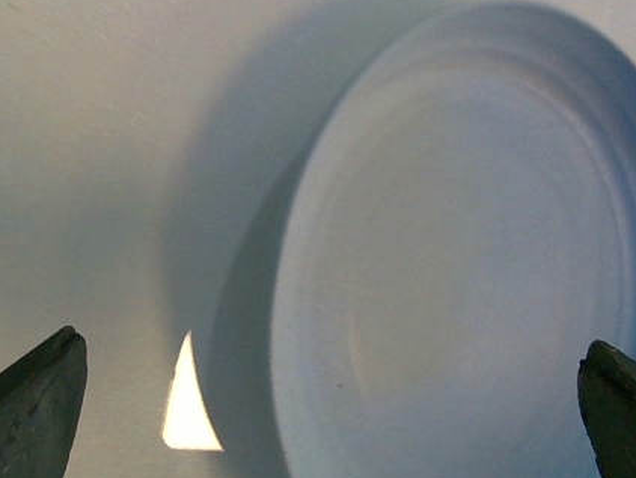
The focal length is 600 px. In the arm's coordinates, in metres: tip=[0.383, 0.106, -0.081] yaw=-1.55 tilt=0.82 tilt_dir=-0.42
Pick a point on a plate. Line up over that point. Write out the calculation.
Plate: pixel (487, 296)
Going straight down, the gripper lands at: (182, 350)
Offset right in the picture: about 0.112 m
Offset up in the picture: about 0.021 m
Picture right, in the arm's axes = (cos(yaw), sin(yaw)) = (cos(-1.55), sin(-1.55)) = (0.021, -1.000)
Picture up, in the arm's axes = (-sin(yaw), cos(yaw)) = (1.000, 0.021)
Move = offset right * picture right + offset up * picture up = 0.112 * (0.021, -1.000) + 0.021 * (1.000, 0.021) = (0.023, -0.112) m
New position = tip + move = (0.383, 0.106) + (0.023, -0.112) = (0.406, -0.006) m
Distance to move = sqrt(0.023^2 + (-0.112)^2) = 0.114 m
Lined up to begin with (within 0.02 m)? 0.114 >= 0.02, so no
